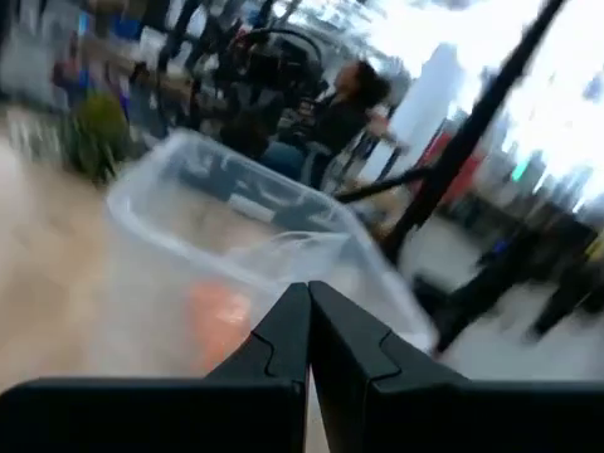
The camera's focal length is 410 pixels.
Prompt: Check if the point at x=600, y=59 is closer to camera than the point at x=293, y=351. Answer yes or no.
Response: no

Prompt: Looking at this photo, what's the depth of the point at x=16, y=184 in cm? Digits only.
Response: 41.5

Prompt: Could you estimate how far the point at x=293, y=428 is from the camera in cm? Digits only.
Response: 3.6

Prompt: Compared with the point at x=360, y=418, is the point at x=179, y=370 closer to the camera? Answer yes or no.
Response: no

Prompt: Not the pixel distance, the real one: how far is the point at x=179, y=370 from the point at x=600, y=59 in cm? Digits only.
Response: 390.8

